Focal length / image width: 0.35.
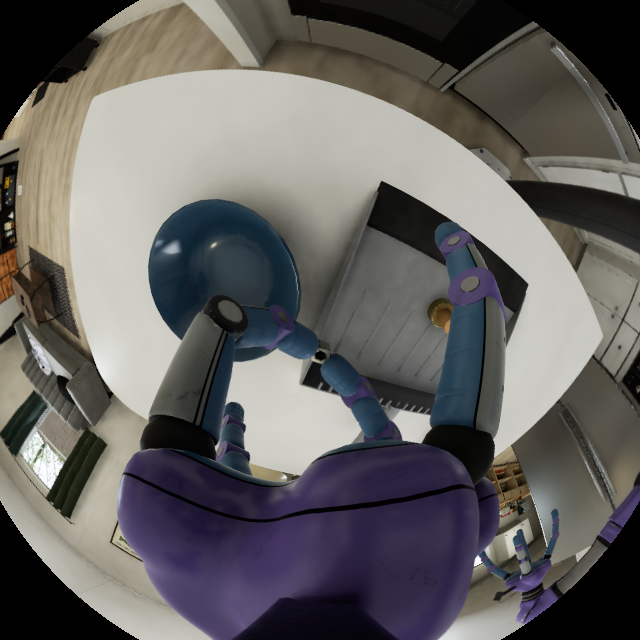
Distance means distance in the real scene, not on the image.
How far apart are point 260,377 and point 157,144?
1.087 ft

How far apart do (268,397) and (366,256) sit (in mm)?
244

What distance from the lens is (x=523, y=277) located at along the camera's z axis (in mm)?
199

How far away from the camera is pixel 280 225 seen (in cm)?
19.6

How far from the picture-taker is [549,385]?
304 millimetres

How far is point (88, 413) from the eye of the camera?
1.441 m

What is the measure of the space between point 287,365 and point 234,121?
0.290 meters

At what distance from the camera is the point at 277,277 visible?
20.7 cm

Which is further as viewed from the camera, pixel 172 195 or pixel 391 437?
pixel 172 195

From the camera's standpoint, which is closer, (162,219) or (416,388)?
(162,219)

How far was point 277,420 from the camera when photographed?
347 mm

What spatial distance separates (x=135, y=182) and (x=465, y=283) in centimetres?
33.1

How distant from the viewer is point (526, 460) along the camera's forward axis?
2.592ft

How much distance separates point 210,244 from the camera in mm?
195

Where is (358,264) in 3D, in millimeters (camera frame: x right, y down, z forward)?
(37, -54, 208)

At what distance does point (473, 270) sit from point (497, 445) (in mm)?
695

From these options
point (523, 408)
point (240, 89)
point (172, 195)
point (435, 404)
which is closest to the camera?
point (435, 404)

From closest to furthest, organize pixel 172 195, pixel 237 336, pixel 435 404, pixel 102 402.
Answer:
pixel 435 404 → pixel 237 336 → pixel 172 195 → pixel 102 402

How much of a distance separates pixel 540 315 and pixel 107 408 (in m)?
3.822

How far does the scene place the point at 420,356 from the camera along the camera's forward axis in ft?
0.855

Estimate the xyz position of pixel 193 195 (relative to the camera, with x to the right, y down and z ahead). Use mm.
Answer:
(-132, -129, 179)

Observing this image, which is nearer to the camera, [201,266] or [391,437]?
[391,437]

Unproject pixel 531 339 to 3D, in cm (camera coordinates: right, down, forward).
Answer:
(34.7, 3.2, 24.5)
